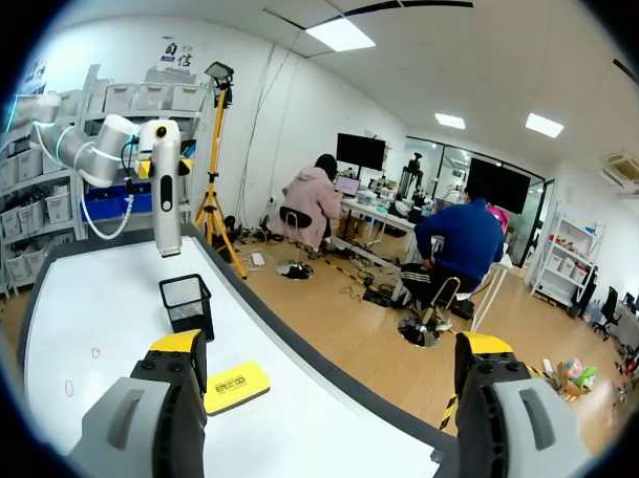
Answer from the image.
| nearest to cam (the surface at column 385, row 244|the surface at column 440, row 157) | The surface at column 385, row 244. |
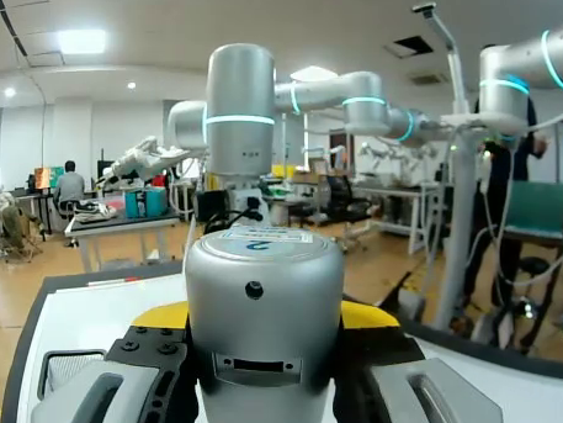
| nearest to cam (the surface at column 380, row 229|the surface at column 97, row 1) | The surface at column 97, row 1. |
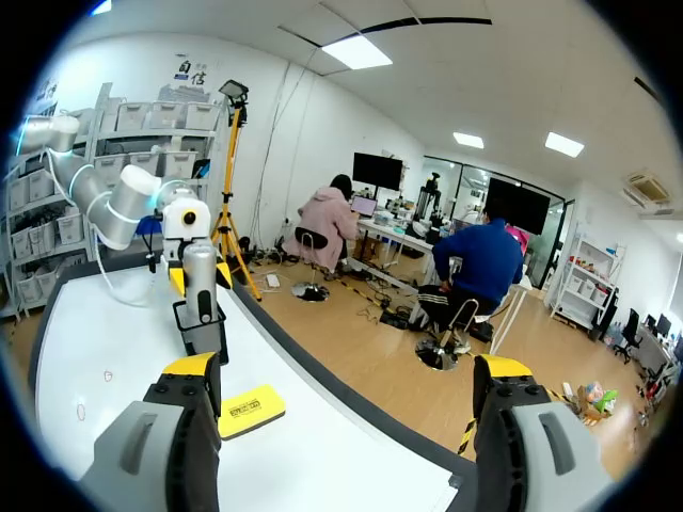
| nearest to cam (the surface at column 390, row 163|the surface at column 279, row 236) | The surface at column 390, row 163. |
